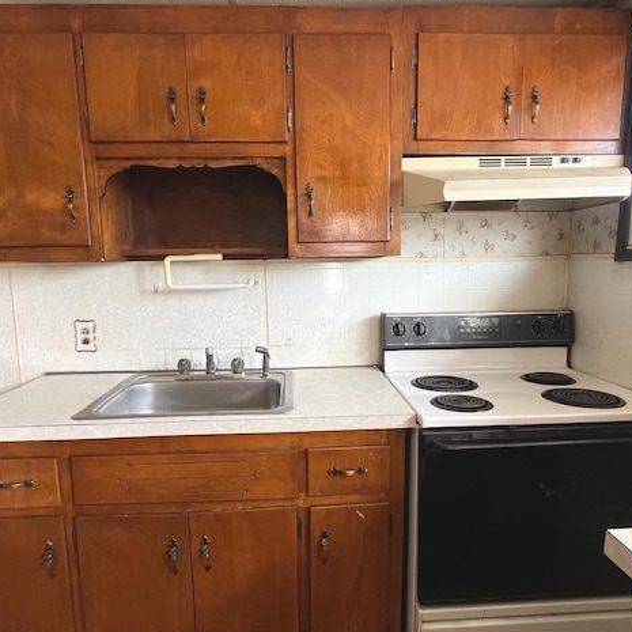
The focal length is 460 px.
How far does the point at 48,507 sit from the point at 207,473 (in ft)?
1.59

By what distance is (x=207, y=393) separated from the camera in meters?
1.85

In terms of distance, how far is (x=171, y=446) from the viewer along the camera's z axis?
135cm

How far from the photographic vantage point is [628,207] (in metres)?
1.57

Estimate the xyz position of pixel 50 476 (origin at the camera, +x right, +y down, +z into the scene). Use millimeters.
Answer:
(-782, 476, 1347)

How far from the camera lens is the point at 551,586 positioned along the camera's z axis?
136cm

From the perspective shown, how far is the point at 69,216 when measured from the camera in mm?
1561

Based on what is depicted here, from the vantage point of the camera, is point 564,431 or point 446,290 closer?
point 564,431

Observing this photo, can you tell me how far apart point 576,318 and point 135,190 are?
6.20 ft

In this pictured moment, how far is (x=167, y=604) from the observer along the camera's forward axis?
4.57ft

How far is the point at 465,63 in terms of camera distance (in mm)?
1559

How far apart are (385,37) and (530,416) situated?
129 centimetres

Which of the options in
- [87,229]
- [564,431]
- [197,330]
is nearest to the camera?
[564,431]

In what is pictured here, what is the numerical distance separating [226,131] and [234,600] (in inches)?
59.2

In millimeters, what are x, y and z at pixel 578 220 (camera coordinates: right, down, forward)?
(1078, -387, 1884)

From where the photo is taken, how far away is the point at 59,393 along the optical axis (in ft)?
5.40

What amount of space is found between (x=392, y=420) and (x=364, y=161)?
0.87 metres

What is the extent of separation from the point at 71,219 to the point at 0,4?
0.69 meters

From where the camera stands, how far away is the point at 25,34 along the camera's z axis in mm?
1502

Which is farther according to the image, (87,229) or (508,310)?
(508,310)

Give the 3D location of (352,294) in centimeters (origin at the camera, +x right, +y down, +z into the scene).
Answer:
(16, -9, 193)

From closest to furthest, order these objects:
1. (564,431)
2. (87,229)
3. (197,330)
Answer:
(564,431) < (87,229) < (197,330)

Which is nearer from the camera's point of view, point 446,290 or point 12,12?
point 12,12
